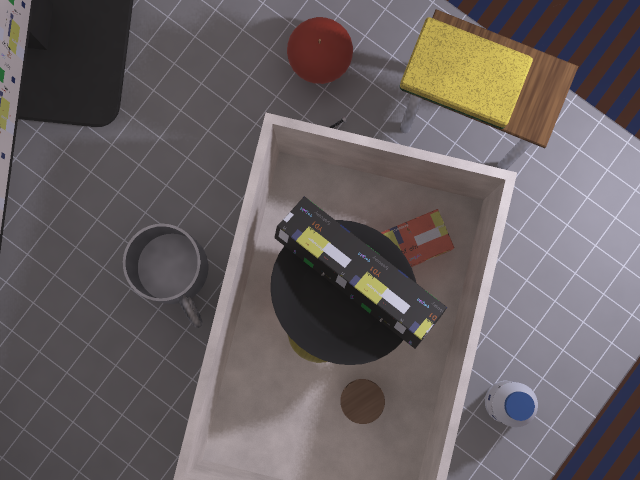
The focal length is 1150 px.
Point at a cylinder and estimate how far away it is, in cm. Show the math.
Location: (362, 401)
Edge pixels: (340, 401), (384, 401)
Size in the image = 384 - 340 = 44 px
Actual size ≈ 4.9 cm
Depth = focal length · actual size / size in the image = 1150 · 4.9 / 44 = 128.1 cm
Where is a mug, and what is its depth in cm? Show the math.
Location: (167, 267)
Edge pixels: (128, 242), (202, 286)
Size in the image = √((202 - 128)² + (286 - 242)²) = 86 px
Actual size ≈ 9.7 cm
Depth = focal length · actual size / size in the image = 1150 · 9.7 / 86 = 129.7 cm
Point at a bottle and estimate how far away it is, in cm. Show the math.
Location: (511, 403)
Edge pixels: (511, 381), (511, 426)
Size in the image = 426 - 381 = 45 px
Actual size ≈ 4.8 cm
Depth = focal length · actual size / size in the image = 1150 · 4.8 / 45 = 122.7 cm
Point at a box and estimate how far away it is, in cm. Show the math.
Location: (359, 272)
Edge pixels: (287, 214), (431, 328)
Size in the image = √((431 - 287)² + (328 - 214)²) = 184 px
Actual size ≈ 18.6 cm
Depth = focal length · actual size / size in the image = 1150 · 18.6 / 184 = 116.2 cm
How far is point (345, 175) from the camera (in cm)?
132.4
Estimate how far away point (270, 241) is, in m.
1.318
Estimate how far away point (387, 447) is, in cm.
129.6
